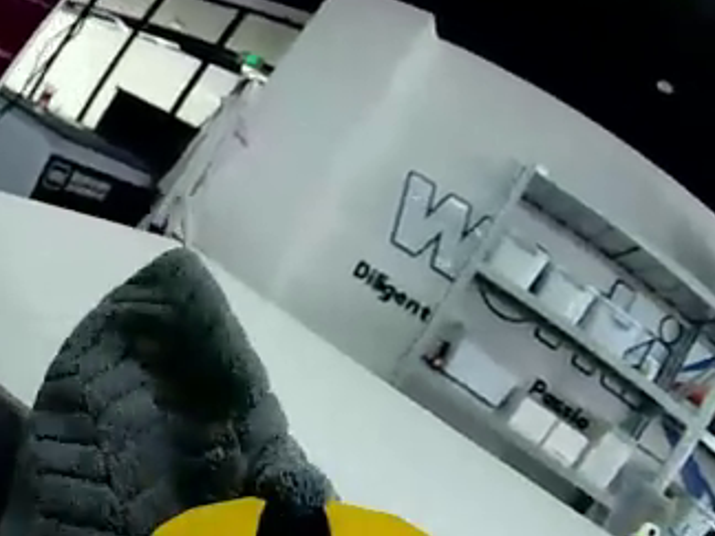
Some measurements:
nearer the camera, the spot at pixel (506, 296) or the spot at pixel (230, 424)	the spot at pixel (230, 424)
straight-line distance the spot at pixel (601, 415) to the spot at pixel (563, 151)	5ft
depth of the spot at pixel (532, 234)	9ft
farther from camera (the spot at pixel (93, 118) vs the spot at pixel (601, 415))	the spot at pixel (93, 118)
depth of the spot at pixel (563, 151)	9ft
measured depth of the spot at pixel (612, 245)	8ft
